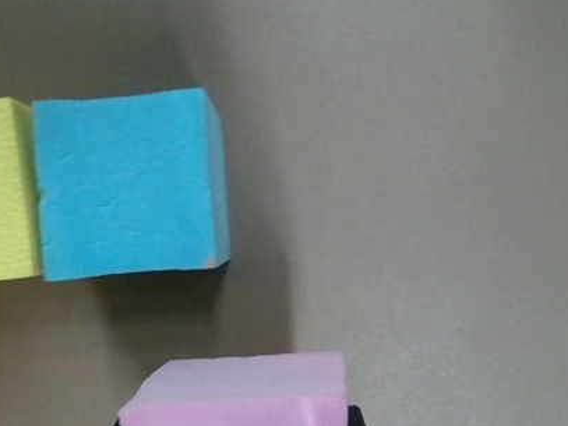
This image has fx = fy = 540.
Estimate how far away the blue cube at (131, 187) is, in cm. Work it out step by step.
Real size ≈ 5.8 cm
Edge pixels: (124, 98), (138, 270)
Size in pixels = √((138 − 124)² + (270 − 98)²) = 173 px
Depth = focal length × real size ÷ size in pixels = 540 × 5.8 ÷ 173 = 18.1 cm
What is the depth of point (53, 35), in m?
0.24
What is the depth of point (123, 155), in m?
0.18
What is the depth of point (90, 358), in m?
0.24
